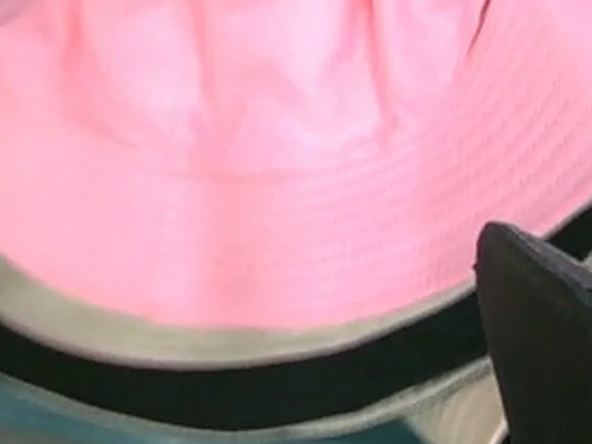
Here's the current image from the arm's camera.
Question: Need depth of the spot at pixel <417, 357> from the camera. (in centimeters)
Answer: 32.8

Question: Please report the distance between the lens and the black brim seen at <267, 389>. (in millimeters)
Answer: 336

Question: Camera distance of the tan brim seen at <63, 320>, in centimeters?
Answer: 35.5

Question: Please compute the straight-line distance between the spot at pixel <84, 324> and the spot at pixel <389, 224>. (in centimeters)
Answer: 13.3

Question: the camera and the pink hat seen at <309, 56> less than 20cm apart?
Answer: No.

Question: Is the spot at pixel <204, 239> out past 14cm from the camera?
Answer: Yes.

